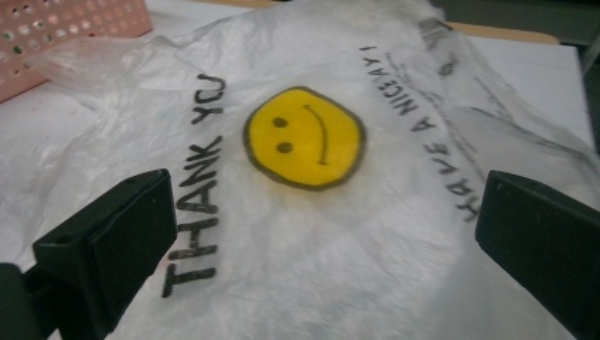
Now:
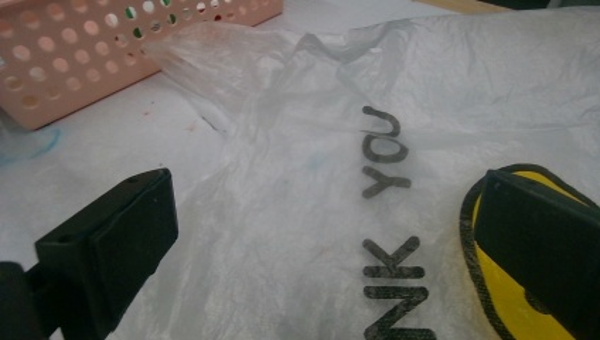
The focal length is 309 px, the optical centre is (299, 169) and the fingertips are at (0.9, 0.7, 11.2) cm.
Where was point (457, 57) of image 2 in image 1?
[262, 34]
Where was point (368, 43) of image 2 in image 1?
[202, 35]
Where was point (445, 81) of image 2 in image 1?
[254, 51]
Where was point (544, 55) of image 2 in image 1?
[312, 25]
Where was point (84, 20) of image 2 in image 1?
out of view
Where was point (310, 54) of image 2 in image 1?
[154, 46]
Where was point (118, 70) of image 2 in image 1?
[4, 81]
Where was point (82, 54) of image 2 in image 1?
out of view
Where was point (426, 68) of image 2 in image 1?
[242, 45]
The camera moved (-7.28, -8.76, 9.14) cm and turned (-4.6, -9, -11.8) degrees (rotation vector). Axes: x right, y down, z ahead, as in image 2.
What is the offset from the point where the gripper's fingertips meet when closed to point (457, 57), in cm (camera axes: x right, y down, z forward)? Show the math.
In image 1: (262, 34)
Lens distortion: small
Corrected for the turn = (262, 34) rotated by (4.6, 9, 11.8) degrees = (342, 3)
Parallax in x = 342 - 457 = -115 px
Pixels from centre = 342 - 299 = 43 px
Depth = (focal length * move right - pixels from centre * move ahead) / parallax = (309 * (-7.28) - 43 * 9.14) / (-115) = (-2249.52 - 393.02) / (-115) = -2642.54 / (-115) = 23.0 cm
Right of the camera: about 11.9 cm
Down from the camera: about -8.4 cm
From the fingertips = (right, down, depth) - fingertips = (11.9, -8.4, 23.0) - (0.9, 0.7, 11.2) = (11.0, -9.1, 11.8) cm
Would the fingertips close on that exact spot? no
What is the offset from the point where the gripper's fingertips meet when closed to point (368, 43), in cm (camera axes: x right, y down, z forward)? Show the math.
In image 1: (202, 35)
Lens distortion: small
Corrected for the turn = (202, 35) rotated by (4.6, 9, 11.8) degrees = (282, -3)
Parallax in x = 282 - 368 = -86 px
Pixels from centre = 282 - 299 = -17 px
Depth = (focal length * move right - pixels from centre * move ahead) / parallax = (309 * (-7.28) - (-17) * 9.14) / (-86) = (-2249.52 - (-155.38)) / (-86) = -2094.14 / (-86) = 24.4 cm
Right of the camera: about 5.5 cm
Down from the camera: about -10.1 cm
From the fingertips = (right, down, depth) - fingertips = (5.5, -10.1, 24.4) - (0.9, 0.7, 11.2) = (4.6, -10.8, 13.2) cm
Would the fingertips close on that exact spot? no
